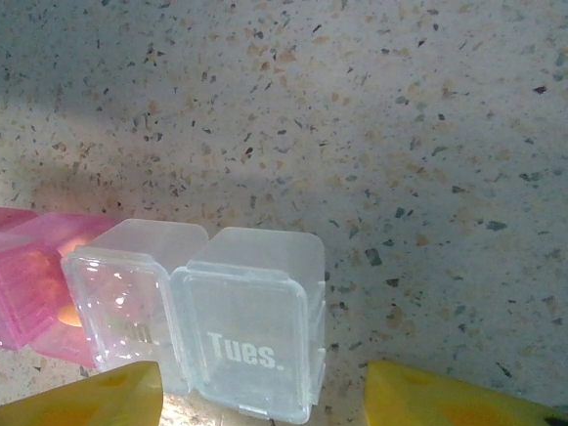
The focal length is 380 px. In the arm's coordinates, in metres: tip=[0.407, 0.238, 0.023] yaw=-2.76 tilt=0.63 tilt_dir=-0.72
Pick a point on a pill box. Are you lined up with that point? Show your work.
Pill box: pixel (187, 302)
Going straight down, the gripper lands at: (262, 380)
Error right in the image ≈ -0.011 m
Error up in the image ≈ 0.020 m
Image right, in the arm's axes = (cos(yaw), sin(yaw)) = (cos(-2.76), sin(-2.76)) = (-0.928, -0.372)
Image up, in the arm's axes = (-sin(yaw), cos(yaw)) = (0.372, -0.928)
Move = error right · image right + error up · image up = -0.011 · (-0.928, -0.372) + 0.020 · (0.372, -0.928) = (0.018, -0.014) m
Target = tip + move = (0.407, 0.238) + (0.018, -0.014) = (0.425, 0.224) m
Length of the move = √(0.018² + (-0.014)²) = 0.023 m
Lined up (within 0.02 m)? 0.023 ≥ 0.02, so no
